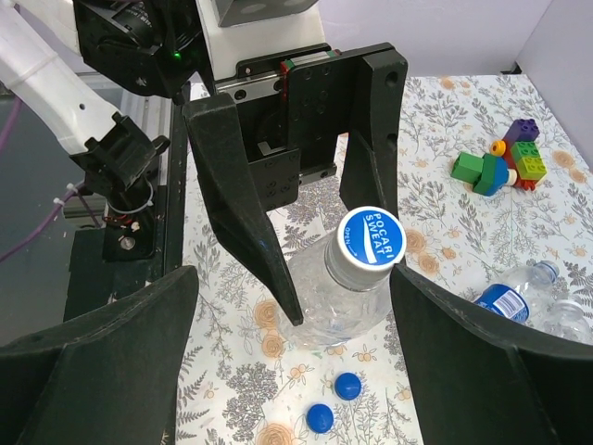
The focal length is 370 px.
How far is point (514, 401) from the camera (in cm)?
6.5
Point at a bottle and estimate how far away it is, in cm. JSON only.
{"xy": [525, 282], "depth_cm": 51.5}
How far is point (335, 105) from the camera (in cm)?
19.6
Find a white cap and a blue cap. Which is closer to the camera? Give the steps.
White cap: pixel (367, 243), depth: about 14.9 cm
Blue cap: pixel (320, 416), depth: about 40.6 cm
Depths: 14.9 < 40.6
Answer: white cap
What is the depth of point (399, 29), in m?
0.708
